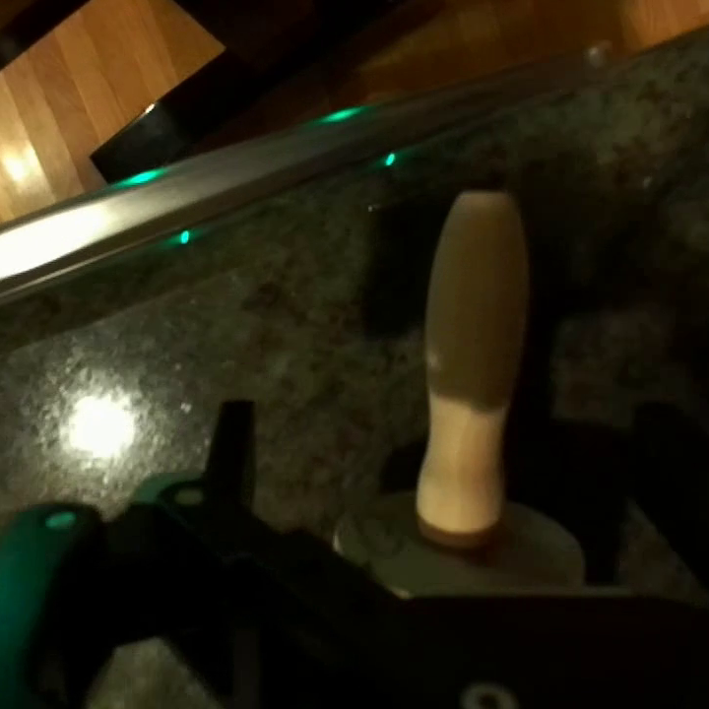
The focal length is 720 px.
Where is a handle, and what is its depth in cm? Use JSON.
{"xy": [479, 284], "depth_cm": 17.0}
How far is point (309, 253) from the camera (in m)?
0.205
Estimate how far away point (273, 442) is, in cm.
22.0
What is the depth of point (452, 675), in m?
0.072
